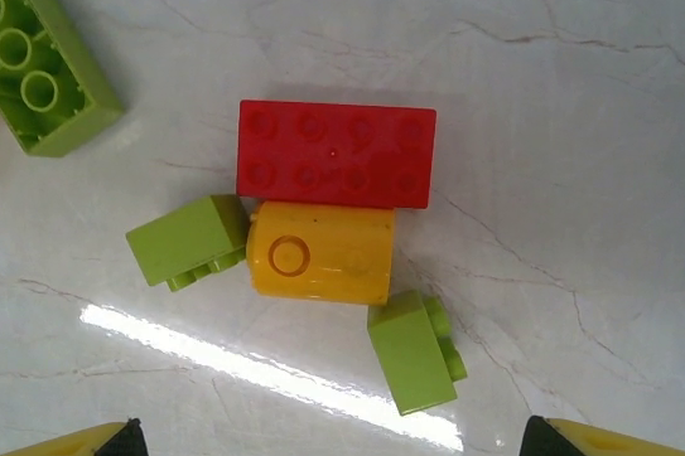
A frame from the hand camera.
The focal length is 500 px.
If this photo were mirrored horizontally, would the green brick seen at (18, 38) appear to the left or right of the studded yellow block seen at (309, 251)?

right

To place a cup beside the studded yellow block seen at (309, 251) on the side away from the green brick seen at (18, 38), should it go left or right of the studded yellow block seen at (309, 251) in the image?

right

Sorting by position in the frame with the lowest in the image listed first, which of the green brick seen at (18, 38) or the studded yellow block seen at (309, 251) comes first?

the studded yellow block

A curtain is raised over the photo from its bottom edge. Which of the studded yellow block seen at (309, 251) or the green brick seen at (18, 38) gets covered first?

the studded yellow block

